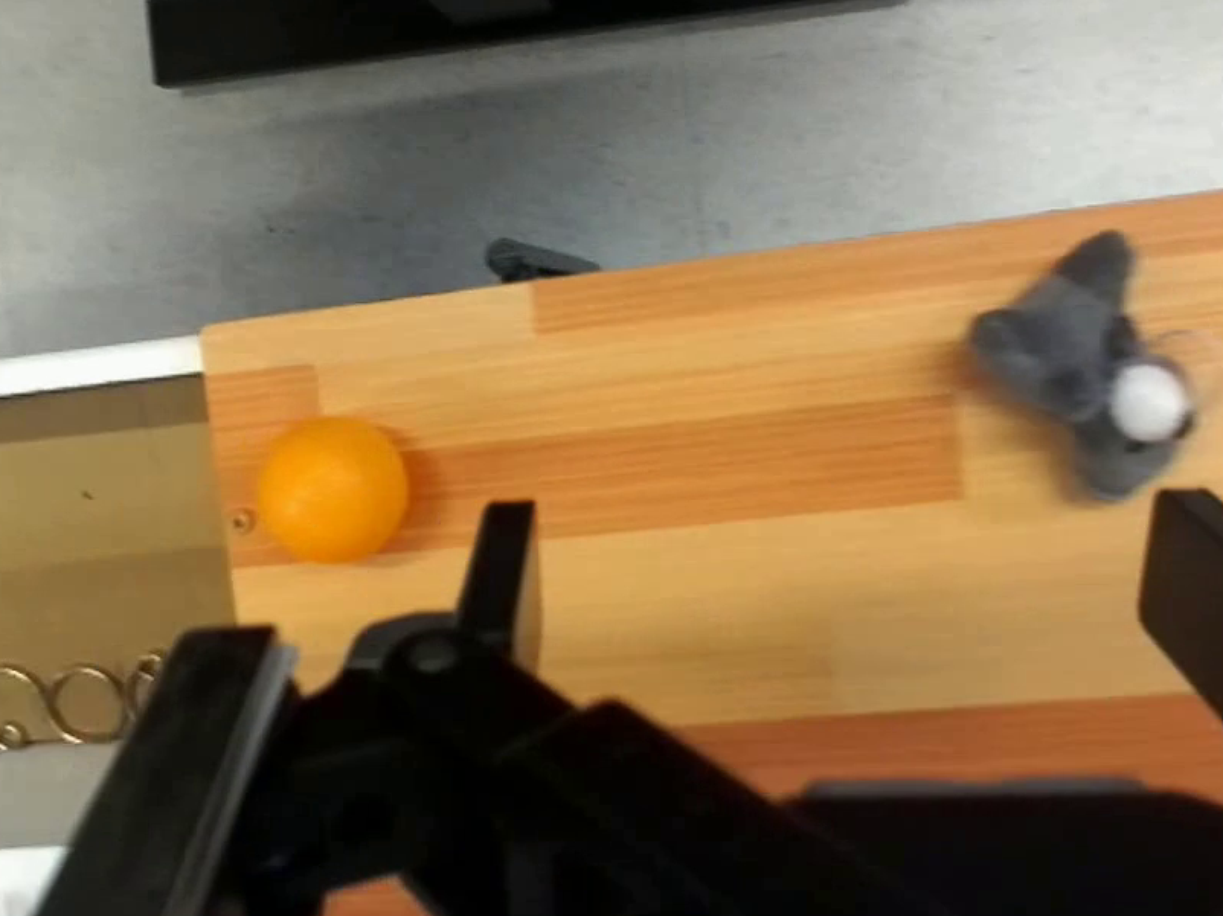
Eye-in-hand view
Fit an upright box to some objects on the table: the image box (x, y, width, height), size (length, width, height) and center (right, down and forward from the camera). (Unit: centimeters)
orange ball: [256, 418, 153, 144], [4.1, 4.0, 2.1], [-8.1, 0.8, 33.5] cm

